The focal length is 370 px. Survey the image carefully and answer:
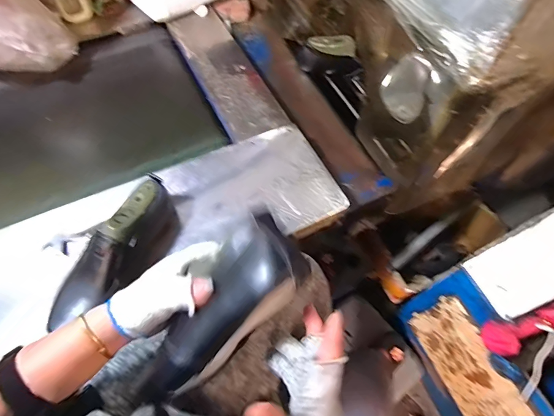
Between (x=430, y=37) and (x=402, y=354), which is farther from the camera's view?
(x=402, y=354)

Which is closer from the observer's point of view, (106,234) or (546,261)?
(106,234)

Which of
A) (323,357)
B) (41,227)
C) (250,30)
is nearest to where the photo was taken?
(323,357)

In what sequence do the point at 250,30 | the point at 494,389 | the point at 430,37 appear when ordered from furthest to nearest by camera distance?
the point at 250,30, the point at 494,389, the point at 430,37

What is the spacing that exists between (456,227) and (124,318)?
1062 millimetres

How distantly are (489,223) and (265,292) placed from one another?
1.09 m

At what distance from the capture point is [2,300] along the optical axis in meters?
0.61

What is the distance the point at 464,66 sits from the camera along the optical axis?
19.53 inches

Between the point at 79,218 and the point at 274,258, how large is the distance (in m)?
0.48

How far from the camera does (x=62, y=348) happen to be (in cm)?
37.7

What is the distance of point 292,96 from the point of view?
3.014ft

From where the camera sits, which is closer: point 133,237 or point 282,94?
point 133,237

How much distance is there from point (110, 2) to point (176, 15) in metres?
0.17

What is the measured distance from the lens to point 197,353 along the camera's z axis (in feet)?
1.18

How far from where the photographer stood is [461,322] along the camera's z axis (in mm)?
861

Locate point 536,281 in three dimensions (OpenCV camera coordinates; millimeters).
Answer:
(502, 143, 726)

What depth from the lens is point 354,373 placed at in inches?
25.54

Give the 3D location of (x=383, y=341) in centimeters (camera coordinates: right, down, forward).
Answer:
(32.0, 40.1, 112.7)

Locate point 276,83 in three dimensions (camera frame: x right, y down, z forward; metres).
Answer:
(-0.002, -0.310, 0.928)

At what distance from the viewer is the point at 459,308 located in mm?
848

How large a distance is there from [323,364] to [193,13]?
96.2 centimetres

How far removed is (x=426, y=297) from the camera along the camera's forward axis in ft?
3.23

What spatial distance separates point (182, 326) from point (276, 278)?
0.12 meters
